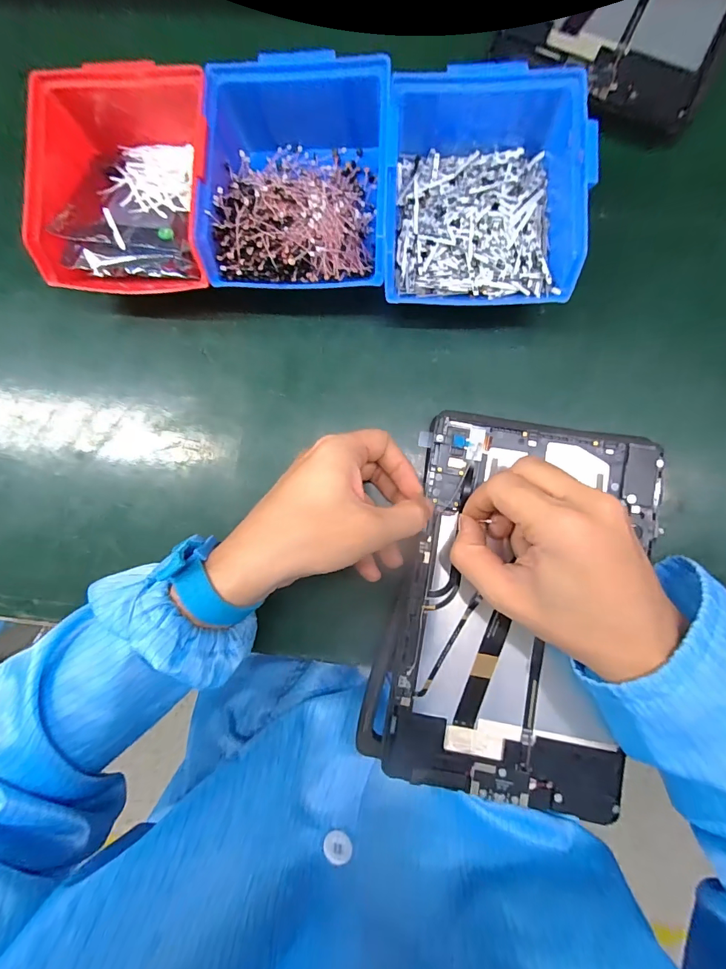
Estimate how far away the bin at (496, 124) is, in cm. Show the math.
Opposite edges: (491, 62), (491, 306)
Real size ~ 17.0 cm
Apparent size = 306 - 62 = 244 px
Focal length ~ 430 px
Depth = focal length * real size / apparent size = 430 * 17.0 / 244 = 30.0 cm
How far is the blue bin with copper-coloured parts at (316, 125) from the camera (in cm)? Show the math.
Opposite edges: (292, 52), (292, 290)
Real size ~ 16.9 cm
Apparent size = 290 - 52 = 238 px
Depth = focal length * real size / apparent size = 430 * 16.9 / 238 = 30.5 cm
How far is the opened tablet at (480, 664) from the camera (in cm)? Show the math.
Opposite edges: (537, 424), (485, 800)
Real size ~ 25.7 cm
Apparent size = sqrt((537 - 485)**2 + (800 - 424)**2) = 380 px
Depth = focal length * real size / apparent size = 430 * 25.7 / 380 = 29.1 cm
